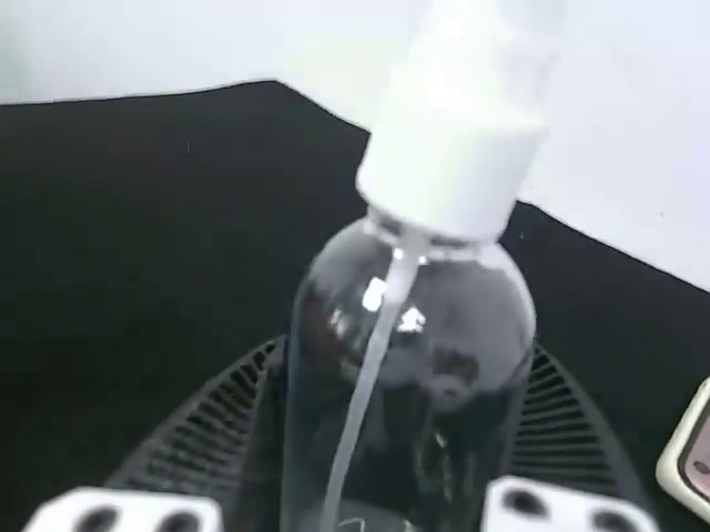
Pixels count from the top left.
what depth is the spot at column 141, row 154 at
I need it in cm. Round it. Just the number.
29
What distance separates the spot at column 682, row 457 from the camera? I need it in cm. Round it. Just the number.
16
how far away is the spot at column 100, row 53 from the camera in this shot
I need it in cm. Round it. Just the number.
67
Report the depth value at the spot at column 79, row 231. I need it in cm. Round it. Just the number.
22
